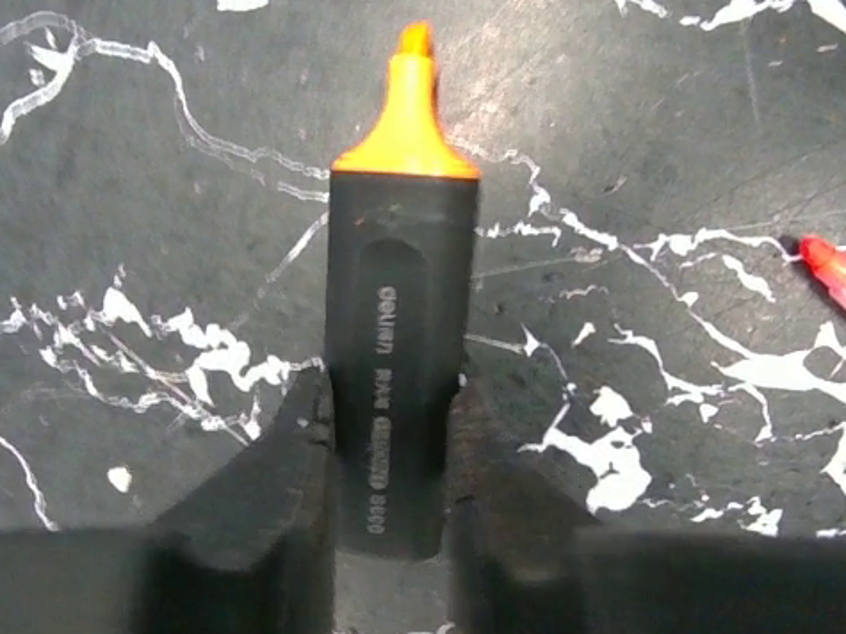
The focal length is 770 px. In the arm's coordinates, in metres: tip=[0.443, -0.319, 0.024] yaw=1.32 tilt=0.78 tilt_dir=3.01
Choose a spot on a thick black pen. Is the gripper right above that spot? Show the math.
Thick black pen: at (398, 342)
Going straight down, the gripper lands at: (395, 387)
Gap right in the picture ≈ 0.003 m
Gap up in the picture ≈ 0.012 m
Picture right, in the arm's axes = (cos(yaw), sin(yaw)) = (cos(1.32), sin(1.32)) = (0.248, 0.969)
Picture up, in the arm's axes = (-sin(yaw), cos(yaw)) = (-0.969, 0.248)
Move = gap right × picture right + gap up × picture up = 0.003 × (0.248, 0.969) + 0.012 × (-0.969, 0.248) = (-0.011, 0.006) m
Target = tip + move = (0.443, -0.319) + (-0.011, 0.006) = (0.432, -0.313) m
Distance to move = √((-0.011)² + 0.006²) = 0.013 m
Lined up (within 0.02 m)? 0.013 < 0.02, so yes
